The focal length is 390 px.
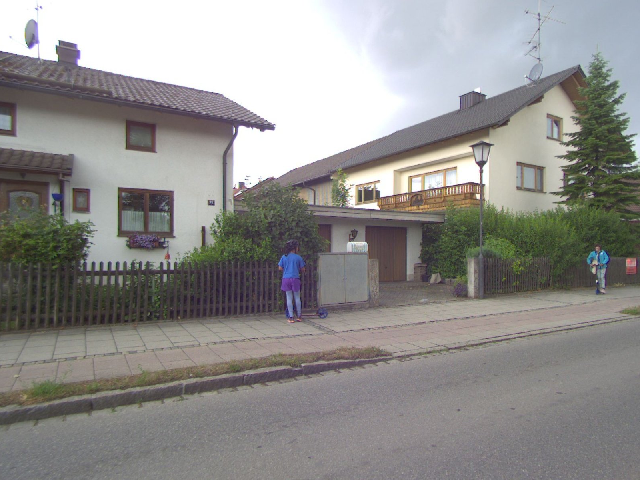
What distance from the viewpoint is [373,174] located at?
25.5 m

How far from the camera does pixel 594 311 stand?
929cm

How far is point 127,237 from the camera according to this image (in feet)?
33.7

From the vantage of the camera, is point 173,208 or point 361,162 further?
point 361,162

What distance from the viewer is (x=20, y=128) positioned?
30.4 feet

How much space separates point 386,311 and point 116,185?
773cm

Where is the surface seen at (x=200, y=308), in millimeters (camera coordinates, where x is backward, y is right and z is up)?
(-7434, -2293, -1252)

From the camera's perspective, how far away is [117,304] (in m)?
6.55

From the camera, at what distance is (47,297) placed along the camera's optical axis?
612cm

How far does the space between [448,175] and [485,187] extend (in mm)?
3380

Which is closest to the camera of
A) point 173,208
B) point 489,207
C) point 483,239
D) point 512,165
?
point 173,208

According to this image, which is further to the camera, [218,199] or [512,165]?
[512,165]

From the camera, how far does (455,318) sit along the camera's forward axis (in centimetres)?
803

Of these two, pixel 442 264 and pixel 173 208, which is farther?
pixel 442 264

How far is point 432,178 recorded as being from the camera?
2285 cm

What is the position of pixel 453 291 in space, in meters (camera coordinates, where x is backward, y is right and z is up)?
(-11.83, 3.94, -1.47)

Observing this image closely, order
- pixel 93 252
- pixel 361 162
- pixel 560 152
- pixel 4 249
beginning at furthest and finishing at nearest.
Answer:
pixel 361 162 → pixel 560 152 → pixel 93 252 → pixel 4 249

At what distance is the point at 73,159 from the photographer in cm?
983

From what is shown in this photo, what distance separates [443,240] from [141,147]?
11736 millimetres

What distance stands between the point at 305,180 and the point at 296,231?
82.2 ft

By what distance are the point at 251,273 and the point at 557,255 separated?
10.9 meters

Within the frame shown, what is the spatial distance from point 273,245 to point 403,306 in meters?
3.23

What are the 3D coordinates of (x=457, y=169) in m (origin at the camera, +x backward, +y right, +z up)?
(-20.77, 7.10, 3.53)
